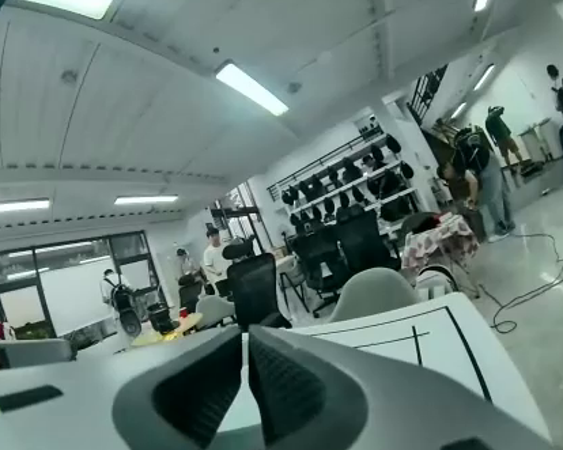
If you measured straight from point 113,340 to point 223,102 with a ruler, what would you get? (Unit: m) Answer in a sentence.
The distance of point 113,340 from point 223,102 is about 4.60 metres.
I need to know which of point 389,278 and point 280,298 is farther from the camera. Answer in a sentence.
From the camera's viewpoint, the farther of point 389,278 and point 280,298 is point 280,298.
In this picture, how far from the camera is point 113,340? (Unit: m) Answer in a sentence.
From where the picture was taken, point 113,340 is about 2.82 metres away.
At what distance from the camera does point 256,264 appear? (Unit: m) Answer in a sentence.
The picture puts point 256,264 at a depth of 1.48 metres.
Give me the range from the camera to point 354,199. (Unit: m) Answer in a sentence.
Seen from the camera, point 354,199 lies at a depth of 2.92 metres.
